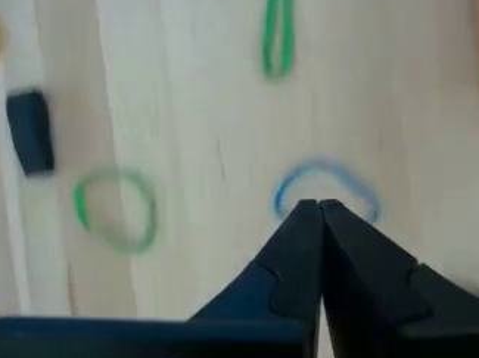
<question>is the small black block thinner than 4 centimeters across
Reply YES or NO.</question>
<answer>YES</answer>
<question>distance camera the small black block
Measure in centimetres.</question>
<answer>31.7</answer>
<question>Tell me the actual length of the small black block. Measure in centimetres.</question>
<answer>5.5</answer>
